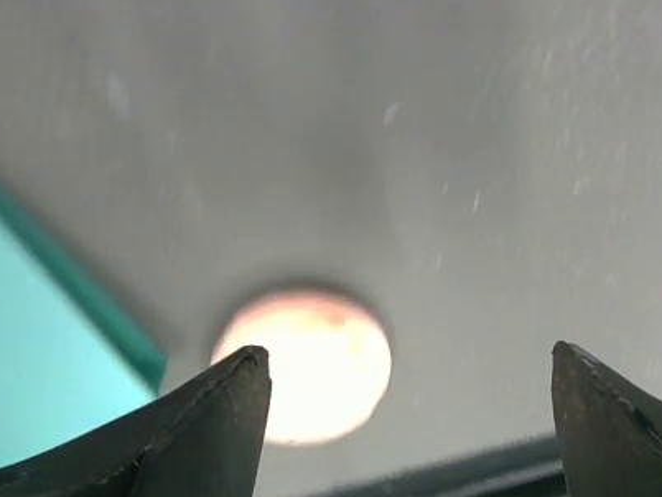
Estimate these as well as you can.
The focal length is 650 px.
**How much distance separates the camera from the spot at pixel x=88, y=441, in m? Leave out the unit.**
0.093

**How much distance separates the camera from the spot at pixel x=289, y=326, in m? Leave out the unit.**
0.208

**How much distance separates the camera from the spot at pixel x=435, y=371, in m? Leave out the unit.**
0.231

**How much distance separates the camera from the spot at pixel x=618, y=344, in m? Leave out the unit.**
0.231

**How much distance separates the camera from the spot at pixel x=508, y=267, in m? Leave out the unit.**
0.213

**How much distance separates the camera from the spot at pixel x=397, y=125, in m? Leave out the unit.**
0.188

